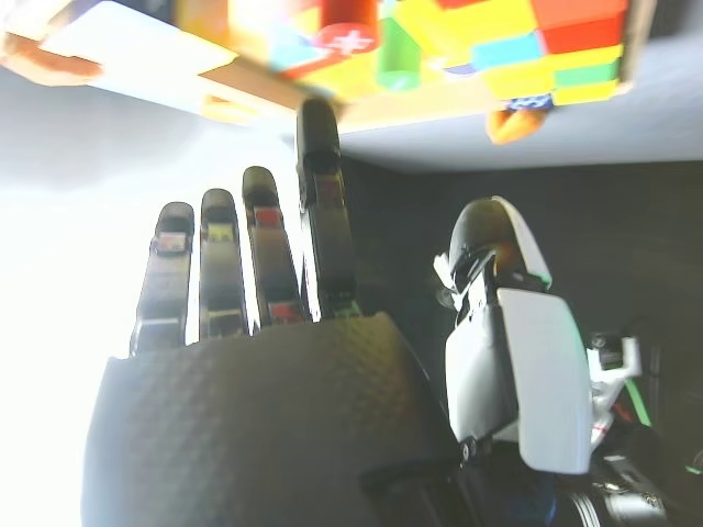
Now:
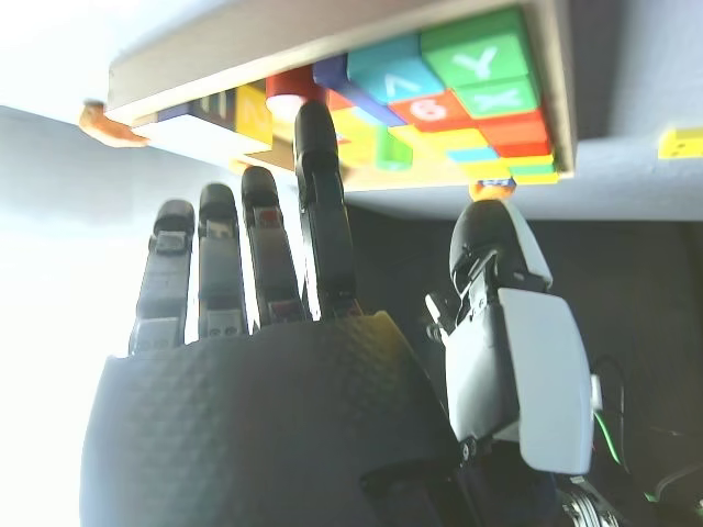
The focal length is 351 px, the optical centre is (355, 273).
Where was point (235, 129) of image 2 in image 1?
[180, 23]
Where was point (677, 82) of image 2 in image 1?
out of view
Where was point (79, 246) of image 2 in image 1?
[42, 213]
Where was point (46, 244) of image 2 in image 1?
[2, 212]
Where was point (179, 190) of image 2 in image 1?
[150, 141]
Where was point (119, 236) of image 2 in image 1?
[88, 199]
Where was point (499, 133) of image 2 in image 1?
[556, 1]
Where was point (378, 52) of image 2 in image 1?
out of view
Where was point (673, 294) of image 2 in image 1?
out of view
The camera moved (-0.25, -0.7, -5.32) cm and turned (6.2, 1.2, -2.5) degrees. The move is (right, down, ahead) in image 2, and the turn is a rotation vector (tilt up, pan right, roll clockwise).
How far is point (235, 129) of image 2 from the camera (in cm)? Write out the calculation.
Same point in image 1: (180, 23)
Lens distortion: too large to triangulate
Estimated depth ≈ 20.5 cm
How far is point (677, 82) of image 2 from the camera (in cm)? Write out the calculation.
Same point in image 1: out of view, so can't triangulate
Estimated depth ≈ 19.9 cm
